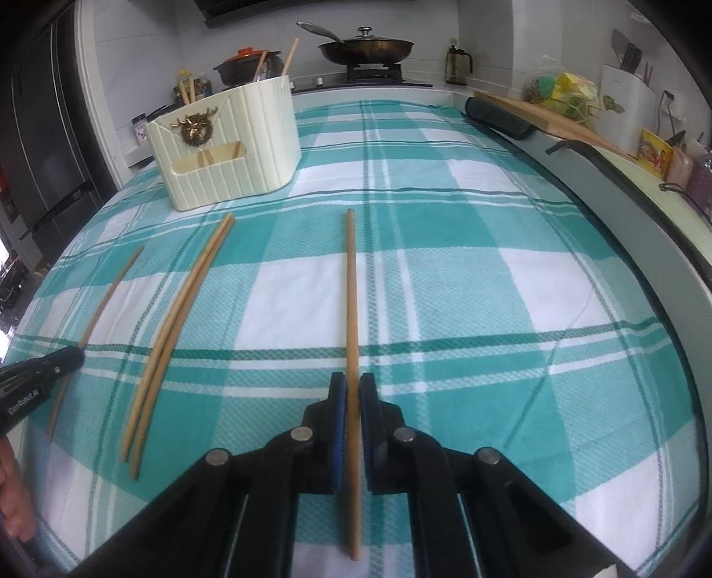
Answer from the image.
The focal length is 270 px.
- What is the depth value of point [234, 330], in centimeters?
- 15.2 cm
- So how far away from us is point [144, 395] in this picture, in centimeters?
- 12.3 cm
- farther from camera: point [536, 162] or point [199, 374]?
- Point [536, 162]
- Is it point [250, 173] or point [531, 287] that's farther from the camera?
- Point [250, 173]
